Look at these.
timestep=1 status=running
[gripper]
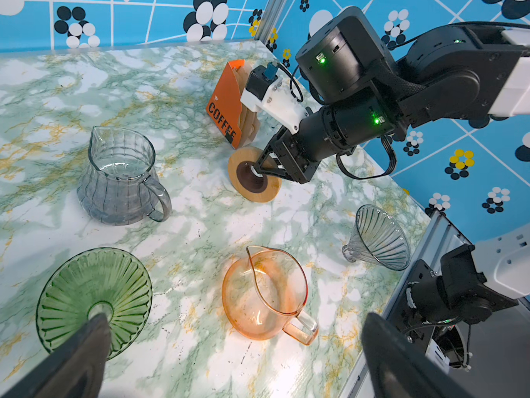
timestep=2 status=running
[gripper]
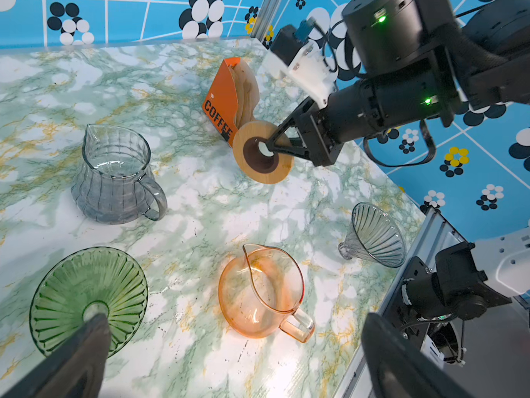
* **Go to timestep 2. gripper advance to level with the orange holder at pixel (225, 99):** 449 mm
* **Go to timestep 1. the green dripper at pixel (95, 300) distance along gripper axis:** 147 mm
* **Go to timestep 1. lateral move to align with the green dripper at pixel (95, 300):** left by 157 mm
